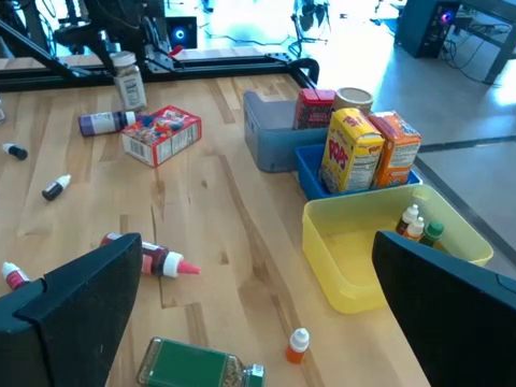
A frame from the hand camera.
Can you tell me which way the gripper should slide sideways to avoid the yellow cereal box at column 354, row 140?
left
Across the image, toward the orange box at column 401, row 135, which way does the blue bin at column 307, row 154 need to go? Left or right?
right
